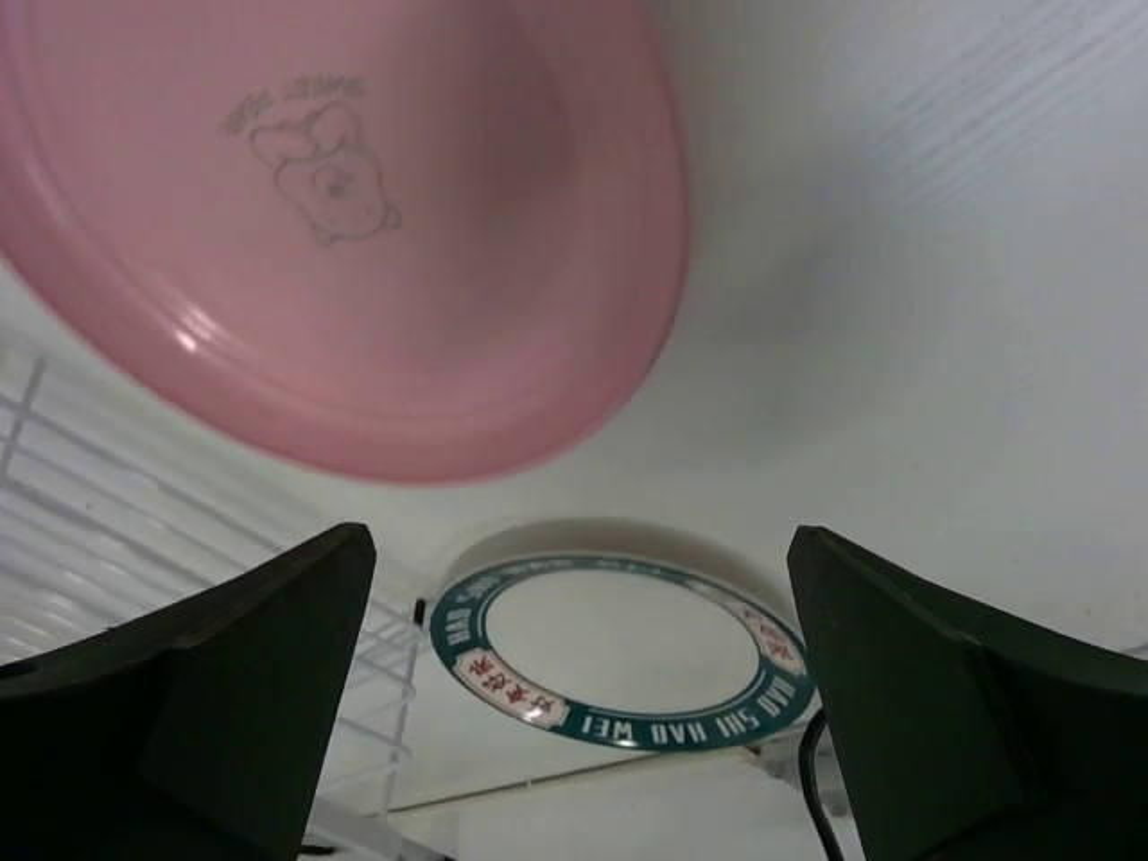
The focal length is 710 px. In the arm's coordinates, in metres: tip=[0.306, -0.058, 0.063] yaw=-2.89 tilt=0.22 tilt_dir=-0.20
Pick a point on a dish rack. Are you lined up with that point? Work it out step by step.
Dish rack: at (126, 519)
Going straight down, the gripper lands at: (631, 317)
Offset right in the picture ~ -0.244 m
Offset up in the picture ~ -0.148 m
Picture right, in the arm's axes = (cos(yaw), sin(yaw)) = (cos(-2.89), sin(-2.89)) = (-0.969, -0.249)
Picture up, in the arm's axes = (-sin(yaw), cos(yaw)) = (0.249, -0.969)
Move = offset right * picture right + offset up * picture up = -0.244 * (-0.969, -0.249) + (-0.148) * (0.249, -0.969) = (0.200, 0.204) m
Goal = tip + move = (0.306, -0.058) + (0.200, 0.204) = (0.506, 0.146) m
Distance to move = sqrt(0.200**2 + 0.204**2) = 0.286 m
Lined up (within 0.02 m)? 0.286 >= 0.02, so no
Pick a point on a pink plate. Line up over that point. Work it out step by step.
Pink plate: at (377, 232)
Going straight down, the gripper lands at: (631, 317)
Offset right in the picture ~ -0.076 m
Offset up in the picture ~ 0.021 m
Picture right, in the arm's axes = (cos(yaw), sin(yaw)) = (cos(-2.89), sin(-2.89)) = (-0.969, -0.249)
Picture up, in the arm's axes = (-sin(yaw), cos(yaw)) = (0.249, -0.969)
Move = offset right * picture right + offset up * picture up = -0.076 * (-0.969, -0.249) + 0.021 * (0.249, -0.969) = (0.079, -0.001) m
Goal = tip + move = (0.306, -0.058) + (0.079, -0.001) = (0.385, -0.059) m
Distance to move = sqrt(0.079**2 + (-0.001)**2) = 0.079 m
Lined up to begin with (within 0.02 m)? 0.079 >= 0.02, so no
